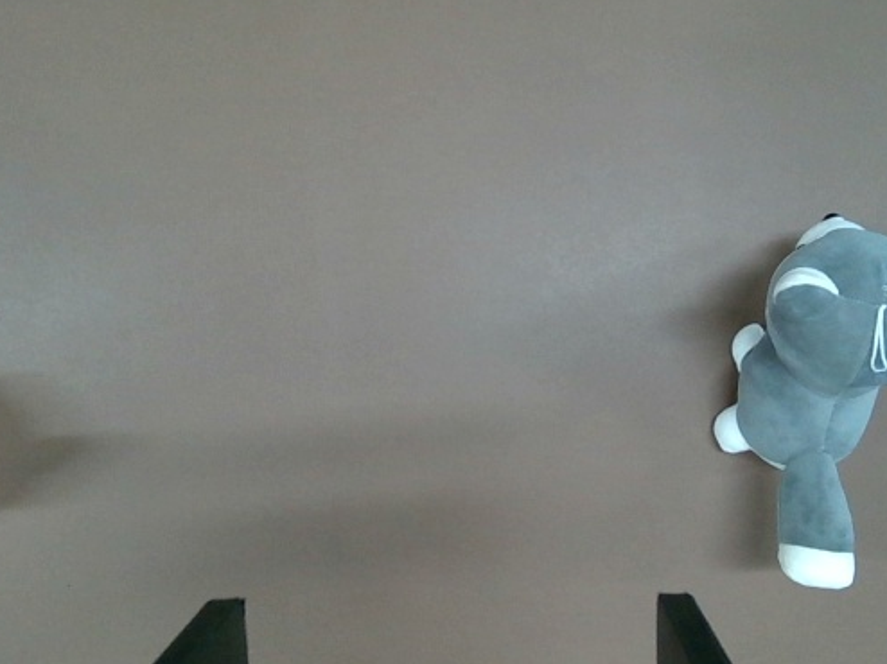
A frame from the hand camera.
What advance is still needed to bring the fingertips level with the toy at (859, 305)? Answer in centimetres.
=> 29.8 cm
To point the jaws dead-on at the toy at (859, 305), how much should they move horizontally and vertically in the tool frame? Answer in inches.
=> 9.9 in right / 2.2 in up
